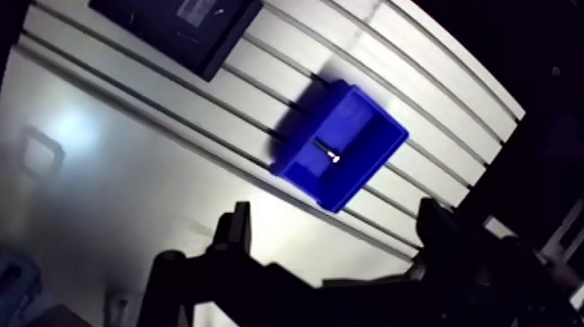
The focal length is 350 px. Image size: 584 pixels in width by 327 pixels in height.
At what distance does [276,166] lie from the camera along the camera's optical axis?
47.4 cm

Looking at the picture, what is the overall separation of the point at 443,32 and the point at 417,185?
25.5cm

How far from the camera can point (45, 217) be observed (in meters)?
0.520

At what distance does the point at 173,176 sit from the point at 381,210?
1.125 ft

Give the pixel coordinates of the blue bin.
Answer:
[302,166]

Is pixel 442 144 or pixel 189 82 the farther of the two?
pixel 442 144

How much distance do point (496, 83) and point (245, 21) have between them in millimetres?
403

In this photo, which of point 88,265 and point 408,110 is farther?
point 88,265

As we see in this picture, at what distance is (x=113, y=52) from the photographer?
1.419ft

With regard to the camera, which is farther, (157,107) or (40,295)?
(40,295)

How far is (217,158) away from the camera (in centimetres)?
51.1

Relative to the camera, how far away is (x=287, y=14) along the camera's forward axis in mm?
432

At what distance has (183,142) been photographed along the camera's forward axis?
19.45 inches

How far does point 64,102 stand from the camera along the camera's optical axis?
17.55 inches

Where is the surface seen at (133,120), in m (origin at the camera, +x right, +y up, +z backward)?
(-0.232, 0.064, -0.468)

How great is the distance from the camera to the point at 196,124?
0.487m

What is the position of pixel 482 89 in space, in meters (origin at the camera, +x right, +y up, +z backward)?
(0.307, 0.118, -0.489)

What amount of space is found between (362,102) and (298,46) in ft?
0.400
